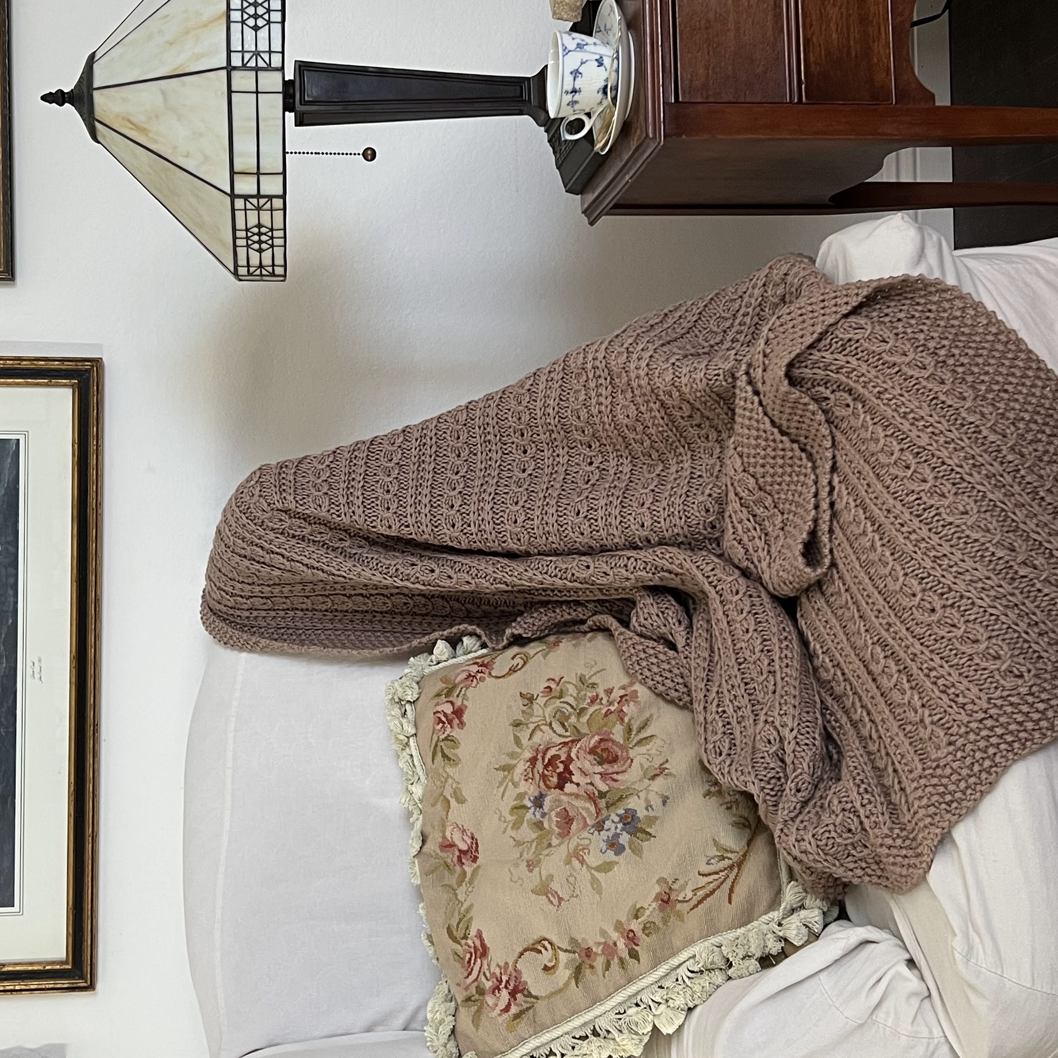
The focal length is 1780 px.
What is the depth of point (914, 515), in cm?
147.5
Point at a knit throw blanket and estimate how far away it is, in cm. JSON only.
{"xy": [772, 551], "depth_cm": 158.3}
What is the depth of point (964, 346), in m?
1.487
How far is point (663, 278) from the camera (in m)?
2.303
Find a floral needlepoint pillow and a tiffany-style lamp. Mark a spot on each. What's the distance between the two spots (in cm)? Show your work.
Floral needlepoint pillow: at (573, 866), depth ≈ 168.6 cm
Tiffany-style lamp: at (243, 93), depth ≈ 171.9 cm
Gap in the image plane ≈ 80.3 cm
Depth gap = 171.9 - 168.6 = 3.3 cm
Total distance = sqrt(gap in the image plane^2 + depth gap^2) = sqrt(80.3^2 + 3.3^2) = 80.4 cm
